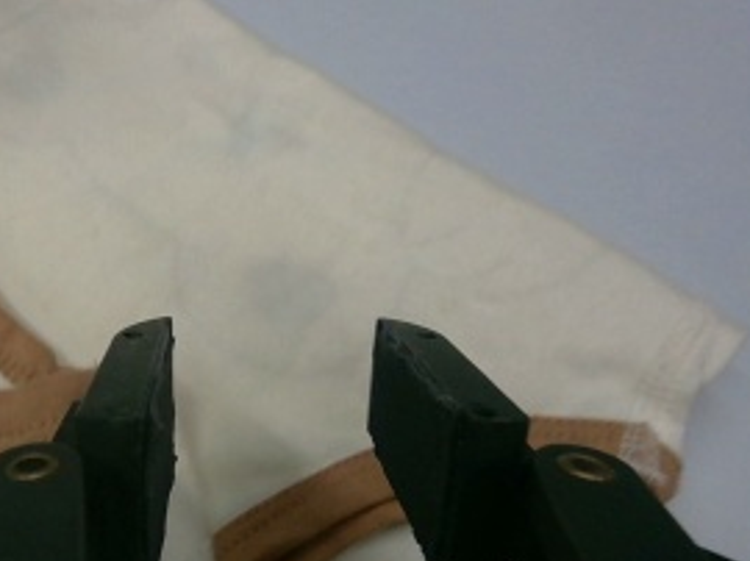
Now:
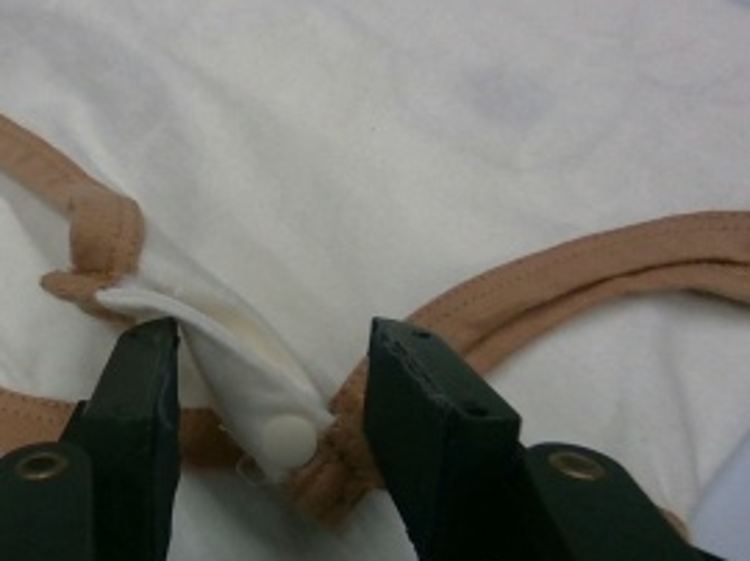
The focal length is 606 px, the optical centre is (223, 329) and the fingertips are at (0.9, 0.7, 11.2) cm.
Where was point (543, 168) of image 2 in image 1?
[320, 373]
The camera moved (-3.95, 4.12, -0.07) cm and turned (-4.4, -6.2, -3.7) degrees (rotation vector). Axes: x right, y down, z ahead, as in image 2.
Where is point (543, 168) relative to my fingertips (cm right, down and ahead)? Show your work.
Match in image 1: (320, 373)
Lens distortion: small
Corrected for the turn = (320, 373) rotated by (4.4, 6.2, 3.7) degrees = (387, 335)
Parallax in y = 335 - 168 = 167 px
Pixels from centre = 335 - 329 = 6 px
Depth = (focal length * move down - pixels from centre * move ahead) / parallax = (606 * 4.12 - 6 * (-0.07)) / 167 = (2496.72 - (-0.42)) / 167 = 2497.14 / 167 = 15.0 cm
Right of the camera = (x - centre x) * depth / focal length = (543 - 223) * 15.0 / 606 = 7.9 cm
Down from the camera = (y - centre y) * depth / focal length = (168 - 329) * 15.0 / 606 = -4.0 cm
From the fingertips = (right, down, depth) - fingertips = (7.9, -4.0, 15.0) - (0.9, 0.7, 11.2) = (7.0, -4.7, 3.8) cm
Would closing now pinch that exact spot? no
